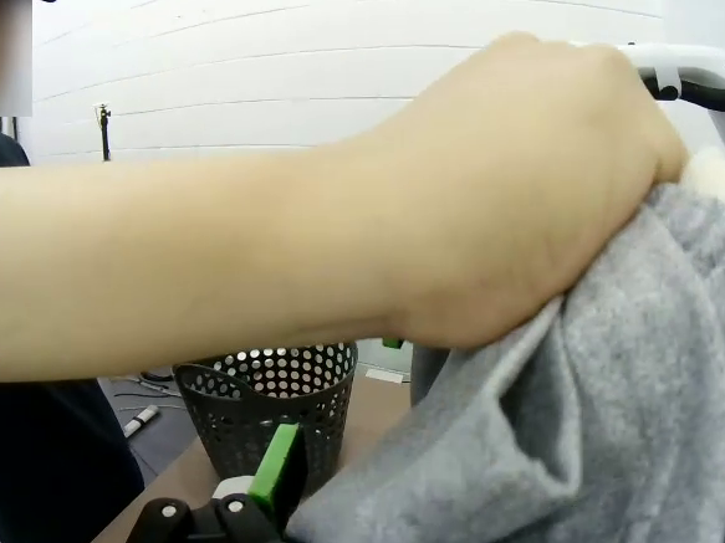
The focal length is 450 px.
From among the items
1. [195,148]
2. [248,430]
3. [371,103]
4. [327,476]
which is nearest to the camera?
[248,430]

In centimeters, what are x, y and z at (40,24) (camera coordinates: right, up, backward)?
(-196.9, 153.8, -194.8)

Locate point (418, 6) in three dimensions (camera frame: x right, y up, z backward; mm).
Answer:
(213, 976, -1455)

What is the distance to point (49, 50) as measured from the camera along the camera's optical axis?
1988mm

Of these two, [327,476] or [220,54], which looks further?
[220,54]

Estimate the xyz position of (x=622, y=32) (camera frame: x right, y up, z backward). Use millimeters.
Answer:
(935, 851, -1258)

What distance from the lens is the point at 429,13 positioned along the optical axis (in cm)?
145.1

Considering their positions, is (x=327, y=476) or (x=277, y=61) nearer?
(x=327, y=476)

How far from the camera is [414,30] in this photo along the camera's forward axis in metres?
1.489

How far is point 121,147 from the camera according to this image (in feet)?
6.647

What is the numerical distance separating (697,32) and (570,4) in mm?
511

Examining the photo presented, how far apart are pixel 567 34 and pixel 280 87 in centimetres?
113.0

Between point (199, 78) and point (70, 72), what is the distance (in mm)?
989

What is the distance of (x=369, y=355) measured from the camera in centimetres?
183.6

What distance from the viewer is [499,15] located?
4.541 feet

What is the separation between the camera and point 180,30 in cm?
173.3

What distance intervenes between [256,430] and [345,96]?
56.69 inches

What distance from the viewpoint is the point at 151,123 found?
1.933 metres

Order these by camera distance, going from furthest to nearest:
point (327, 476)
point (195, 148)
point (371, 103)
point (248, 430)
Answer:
point (195, 148), point (371, 103), point (327, 476), point (248, 430)

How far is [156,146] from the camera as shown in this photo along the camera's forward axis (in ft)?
6.435

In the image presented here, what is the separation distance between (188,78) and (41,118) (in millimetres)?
1249

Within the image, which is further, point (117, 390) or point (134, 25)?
point (117, 390)

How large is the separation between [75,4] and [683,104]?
9.693 feet
